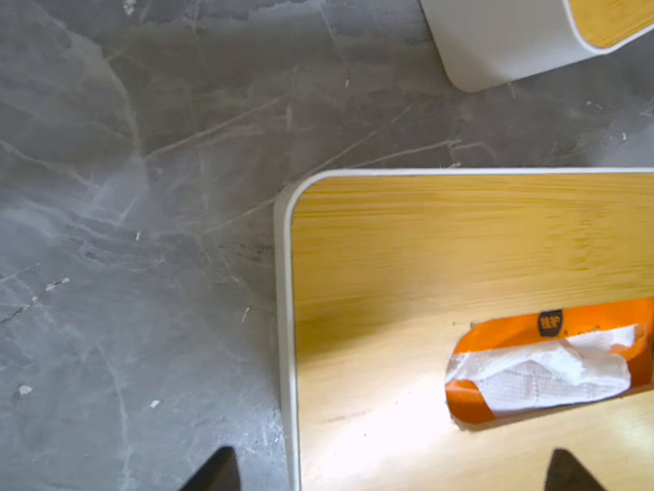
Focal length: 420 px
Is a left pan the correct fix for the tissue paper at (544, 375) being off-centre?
No.
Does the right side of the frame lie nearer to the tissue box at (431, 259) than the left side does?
Yes.
